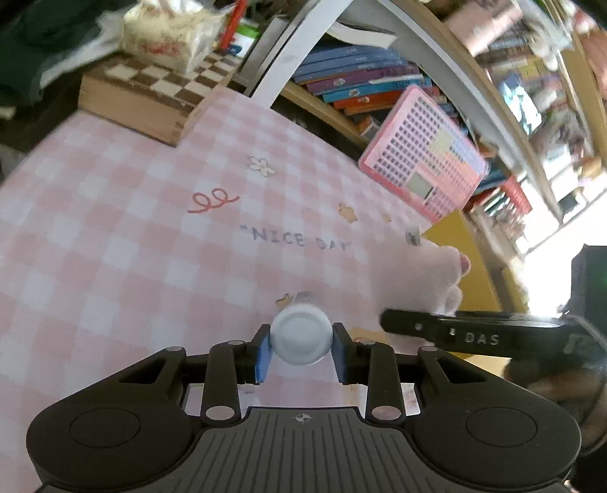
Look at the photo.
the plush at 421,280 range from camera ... 0.191 metres.
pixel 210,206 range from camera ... 0.261 metres.
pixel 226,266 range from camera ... 0.237 metres.
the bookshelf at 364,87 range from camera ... 0.490 metres.
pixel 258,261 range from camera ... 0.261 metres.
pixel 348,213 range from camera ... 0.407 metres.
